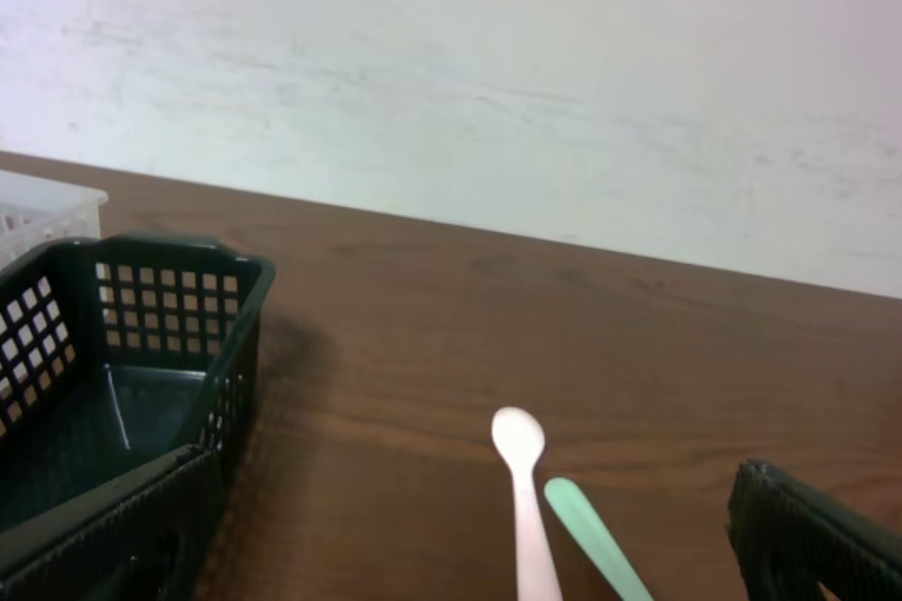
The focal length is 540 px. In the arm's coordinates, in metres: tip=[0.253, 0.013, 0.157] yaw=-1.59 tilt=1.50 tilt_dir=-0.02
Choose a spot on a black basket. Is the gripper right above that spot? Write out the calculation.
Black basket: pixel (92, 361)
Going straight down, the gripper lands: below the image
Offset right in the image ≈ -0.225 m
Offset up in the image ≈ 0.205 m
Image right, in the arm's axes = (cos(yaw), sin(yaw)) = (cos(-1.59), sin(-1.59)) = (-0.019, -1.000)
Image up, in the arm's axes = (-sin(yaw), cos(yaw)) = (1.000, -0.019)
Move = offset right × image right + offset up × image up = -0.225 × (-0.019, -1.000) + 0.205 × (1.000, -0.019) = (0.209, 0.221) m
Target = tip + move = (0.253, 0.013) + (0.209, 0.221) = (0.462, 0.234) m
Distance to move = √(0.209² + 0.221²) = 0.304 m
Lined up (within 0.02 m)? 0.304 ≥ 0.02, so no
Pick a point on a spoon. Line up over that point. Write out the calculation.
Spoon: pixel (523, 484)
Going straight down, the gripper lands: below the image
Offset right in the image ≈ 0.045 m
Offset up in the image ≈ 0.157 m
Image right, in the arm's axes = (cos(yaw), sin(yaw)) = (cos(-1.59), sin(-1.59)) = (-0.019, -1.000)
Image up, in the arm's axes = (-sin(yaw), cos(yaw)) = (1.000, -0.019)
Move = offset right × image right + offset up × image up = 0.045 × (-0.019, -1.000) + 0.157 × (1.000, -0.019) = (0.156, -0.048) m
Target = tip + move = (0.253, 0.013) + (0.156, -0.048) = (0.409, -0.035) m
Distance to move = √(0.156² + (-0.048)²) = 0.163 m
Already lined up (within 0.02 m)? 0.163 ≥ 0.02, so no
